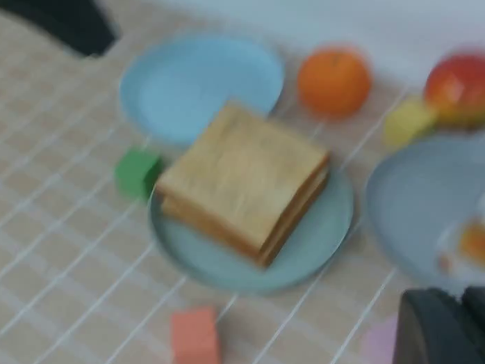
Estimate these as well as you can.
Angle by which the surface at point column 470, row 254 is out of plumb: 80°
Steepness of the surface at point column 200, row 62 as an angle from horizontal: 4°
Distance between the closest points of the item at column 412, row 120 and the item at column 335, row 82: 3.4 centimeters
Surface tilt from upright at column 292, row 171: 77°
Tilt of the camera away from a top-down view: 43°
